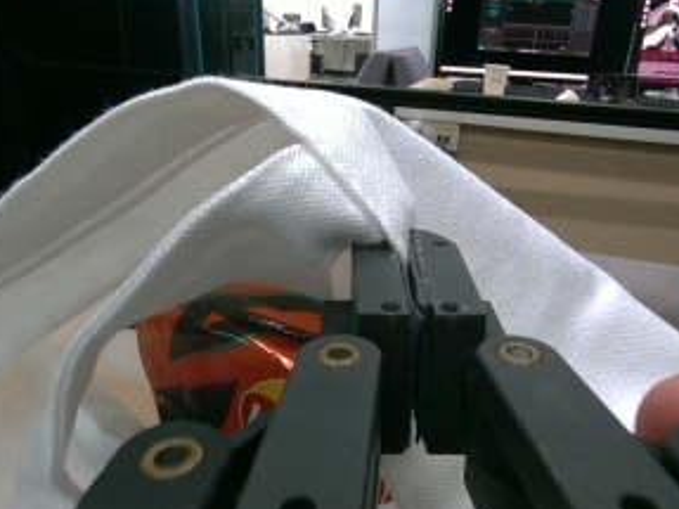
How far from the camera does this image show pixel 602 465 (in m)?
0.051

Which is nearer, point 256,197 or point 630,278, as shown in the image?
point 256,197

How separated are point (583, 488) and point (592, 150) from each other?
5.169 ft

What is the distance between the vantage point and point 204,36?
1685 millimetres

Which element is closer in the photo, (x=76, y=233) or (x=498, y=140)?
(x=76, y=233)

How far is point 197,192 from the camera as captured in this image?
148mm

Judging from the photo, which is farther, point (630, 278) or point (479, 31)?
point (630, 278)

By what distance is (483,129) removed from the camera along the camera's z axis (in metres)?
1.486

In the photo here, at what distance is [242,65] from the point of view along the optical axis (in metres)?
2.015

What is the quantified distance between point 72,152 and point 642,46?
6.279 feet

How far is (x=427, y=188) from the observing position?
0.155 metres

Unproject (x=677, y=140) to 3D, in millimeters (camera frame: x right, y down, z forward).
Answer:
(880, -296, 1281)

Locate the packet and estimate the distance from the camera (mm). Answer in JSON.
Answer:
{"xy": [228, 339], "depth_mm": 192}

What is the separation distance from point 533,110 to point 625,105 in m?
0.185

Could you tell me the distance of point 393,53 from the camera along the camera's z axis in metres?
3.279

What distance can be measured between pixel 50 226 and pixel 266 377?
85mm

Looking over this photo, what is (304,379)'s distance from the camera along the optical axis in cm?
6.8

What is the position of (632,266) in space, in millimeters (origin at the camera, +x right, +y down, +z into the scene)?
(1325, 53, 2236)
